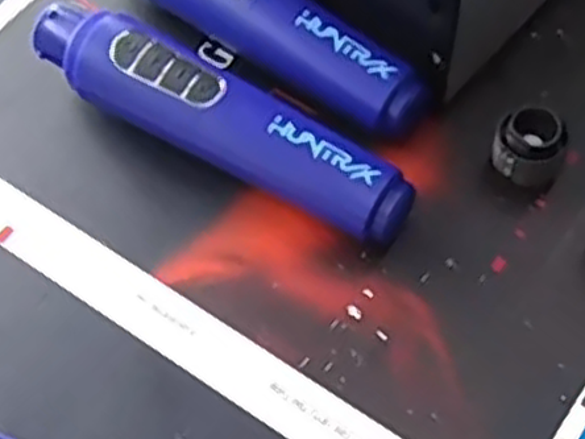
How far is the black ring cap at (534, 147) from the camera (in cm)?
36.6
